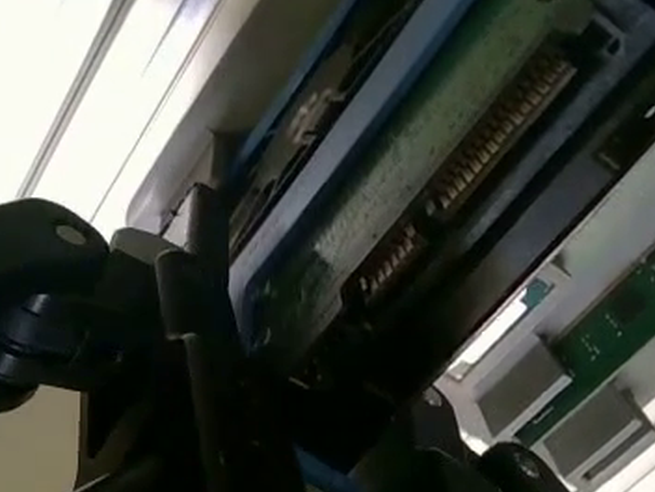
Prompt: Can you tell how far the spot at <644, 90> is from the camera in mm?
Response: 82

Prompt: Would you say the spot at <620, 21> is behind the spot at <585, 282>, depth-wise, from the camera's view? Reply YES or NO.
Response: NO

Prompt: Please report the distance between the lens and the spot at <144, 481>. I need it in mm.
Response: 80

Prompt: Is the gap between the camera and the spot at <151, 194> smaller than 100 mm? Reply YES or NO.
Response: NO

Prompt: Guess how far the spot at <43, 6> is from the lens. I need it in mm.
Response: 215

